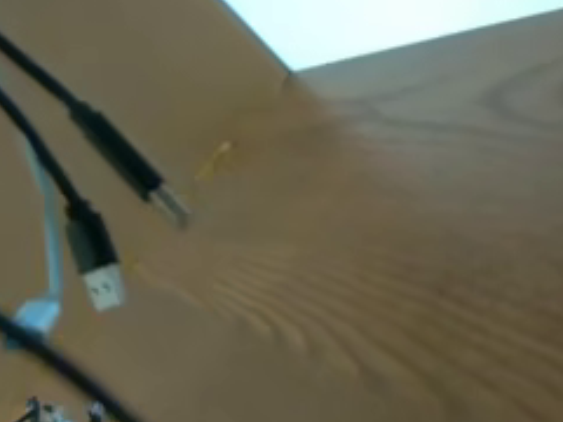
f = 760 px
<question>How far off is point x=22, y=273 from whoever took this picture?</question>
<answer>Roughly 0.971m.</answer>
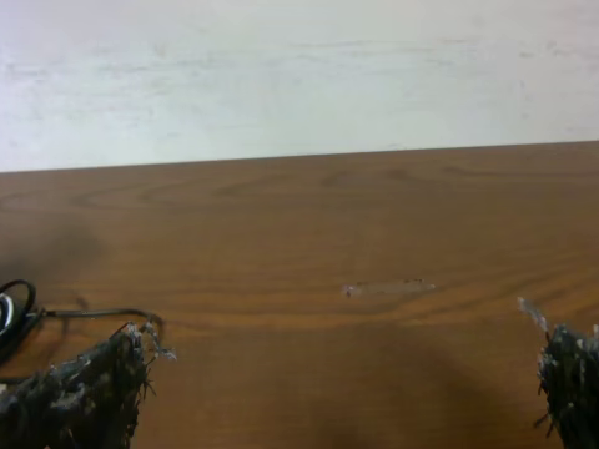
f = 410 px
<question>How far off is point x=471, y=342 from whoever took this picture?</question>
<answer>Roughly 0.293m.</answer>
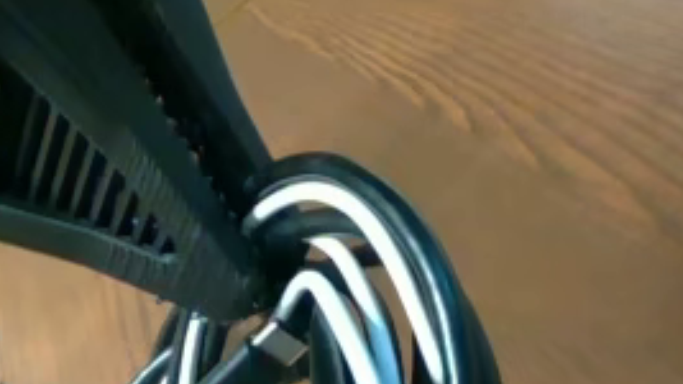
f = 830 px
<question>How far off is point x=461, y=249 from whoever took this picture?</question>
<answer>Roughly 0.463m.</answer>
